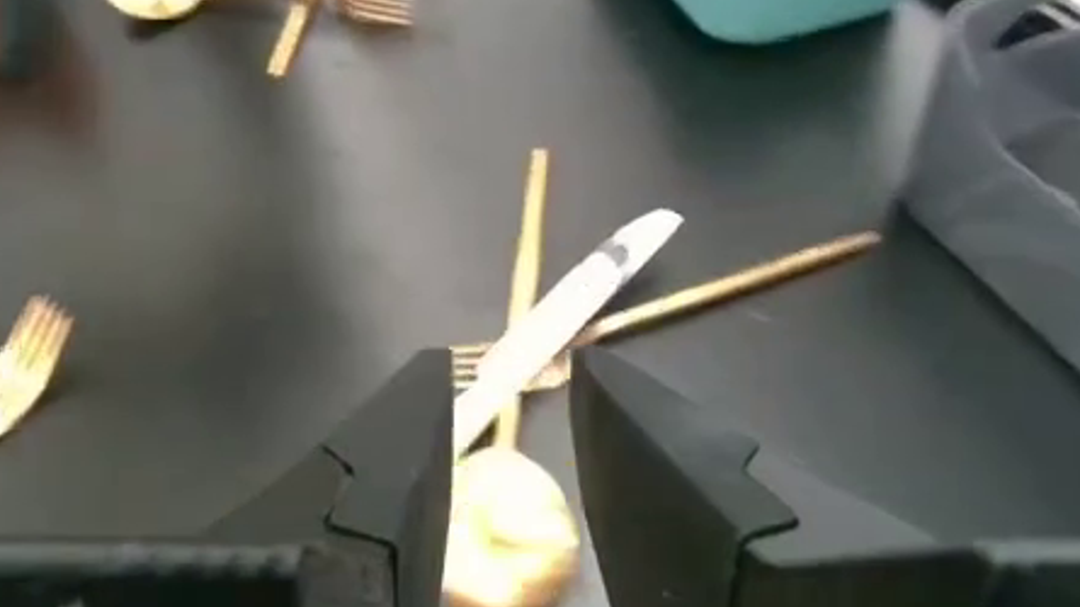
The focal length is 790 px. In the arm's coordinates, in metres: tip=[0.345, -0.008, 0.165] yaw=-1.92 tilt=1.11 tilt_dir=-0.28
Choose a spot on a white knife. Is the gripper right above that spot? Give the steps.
White knife: pixel (588, 292)
Where the gripper would land: below the picture
Error right in the picture ≈ 0.024 m
Error up in the picture ≈ 0.130 m
Picture right, in the arm's axes = (cos(yaw), sin(yaw)) = (cos(-1.92), sin(-1.92)) = (-0.342, -0.940)
Picture up, in the arm's axes = (-sin(yaw), cos(yaw)) = (0.940, -0.342)
Move = error right × picture right + error up × picture up = 0.024 × (-0.342, -0.940) + 0.130 × (0.940, -0.342) = (0.114, -0.067) m
New position = tip + move = (0.345, -0.008) + (0.114, -0.067) = (0.459, -0.075) m
Distance to move = √(0.114² + (-0.067)²) = 0.132 m
Lined up (within 0.02 m)? 0.132 ≥ 0.02, so no
